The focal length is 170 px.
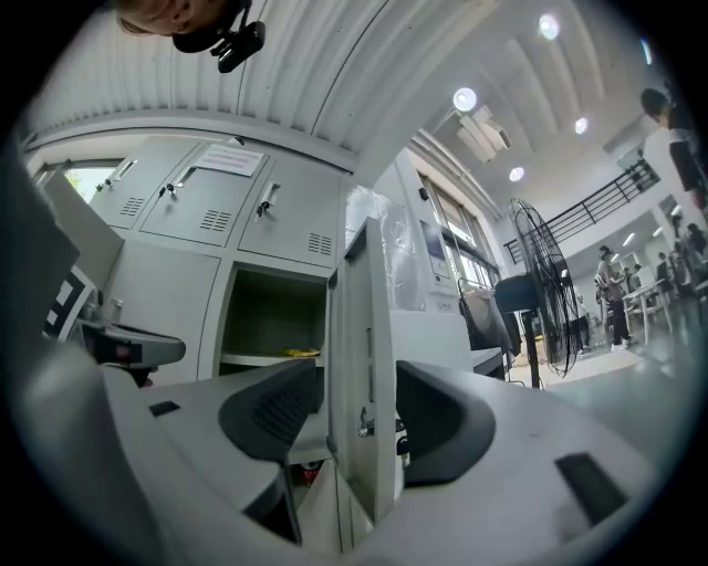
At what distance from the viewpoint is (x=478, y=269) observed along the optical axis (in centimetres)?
305.0

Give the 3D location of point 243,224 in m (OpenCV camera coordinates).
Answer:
(-0.292, -0.142, 0.378)

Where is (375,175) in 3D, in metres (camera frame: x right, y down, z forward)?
(0.188, -0.973, 1.409)

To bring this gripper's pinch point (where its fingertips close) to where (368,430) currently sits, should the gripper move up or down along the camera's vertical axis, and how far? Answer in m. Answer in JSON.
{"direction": "down", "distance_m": 0.115}

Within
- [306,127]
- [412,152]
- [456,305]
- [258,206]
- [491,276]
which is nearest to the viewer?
[258,206]

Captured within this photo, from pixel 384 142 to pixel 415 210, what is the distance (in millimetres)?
872

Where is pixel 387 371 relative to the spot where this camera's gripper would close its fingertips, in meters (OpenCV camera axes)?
(0.041, 0.046, 0.056)

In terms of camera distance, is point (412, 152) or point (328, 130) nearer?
point (328, 130)

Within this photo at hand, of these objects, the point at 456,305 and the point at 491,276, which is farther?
the point at 491,276

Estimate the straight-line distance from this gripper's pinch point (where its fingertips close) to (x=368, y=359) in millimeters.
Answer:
103

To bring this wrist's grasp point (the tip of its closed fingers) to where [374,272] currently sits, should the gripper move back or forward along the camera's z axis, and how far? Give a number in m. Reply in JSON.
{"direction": "forward", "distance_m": 0.102}

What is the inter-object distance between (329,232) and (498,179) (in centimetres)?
588.4

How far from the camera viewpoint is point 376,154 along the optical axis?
1.223 m

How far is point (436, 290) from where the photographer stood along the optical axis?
140.6cm

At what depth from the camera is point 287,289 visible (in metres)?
0.524

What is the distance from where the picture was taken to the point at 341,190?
60.9cm

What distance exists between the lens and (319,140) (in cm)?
124.4

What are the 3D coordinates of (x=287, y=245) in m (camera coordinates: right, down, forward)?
(-0.182, -0.088, 0.421)

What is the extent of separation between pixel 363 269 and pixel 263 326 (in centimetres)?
59.3

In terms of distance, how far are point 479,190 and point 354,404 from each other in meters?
5.790

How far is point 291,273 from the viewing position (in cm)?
41.2

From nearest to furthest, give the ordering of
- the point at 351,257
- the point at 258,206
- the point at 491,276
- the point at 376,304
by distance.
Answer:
the point at 376,304, the point at 351,257, the point at 258,206, the point at 491,276

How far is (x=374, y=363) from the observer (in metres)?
0.165

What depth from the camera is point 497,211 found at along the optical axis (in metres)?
4.350

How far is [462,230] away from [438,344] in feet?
12.980

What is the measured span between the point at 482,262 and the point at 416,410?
14.427 ft
